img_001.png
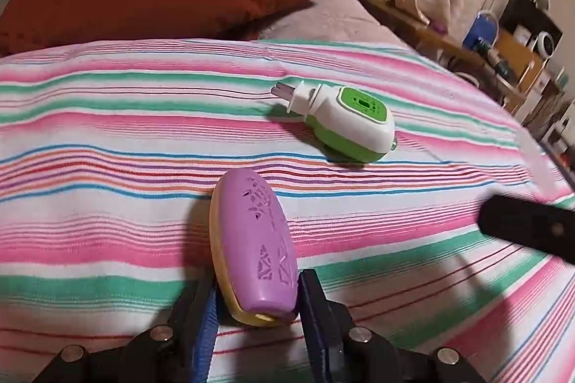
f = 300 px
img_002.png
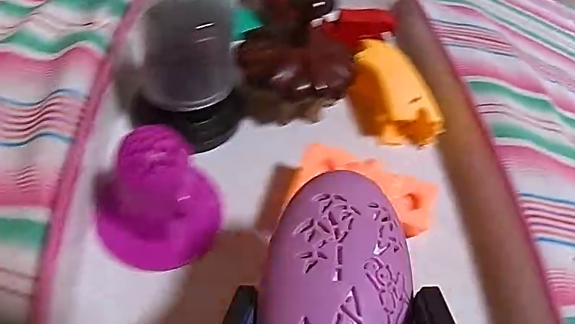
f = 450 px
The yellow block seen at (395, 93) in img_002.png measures 4 cm across.
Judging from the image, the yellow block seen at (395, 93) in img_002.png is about 7 cm long.
